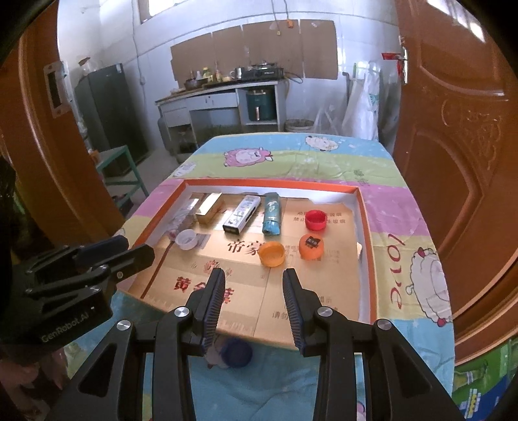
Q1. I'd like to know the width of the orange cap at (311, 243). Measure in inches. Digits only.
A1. 1.2

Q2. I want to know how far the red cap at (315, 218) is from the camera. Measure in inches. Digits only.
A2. 10.5

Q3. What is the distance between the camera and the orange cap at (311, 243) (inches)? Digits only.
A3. 8.9

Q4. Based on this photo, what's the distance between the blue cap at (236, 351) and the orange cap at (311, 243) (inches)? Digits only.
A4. 5.7

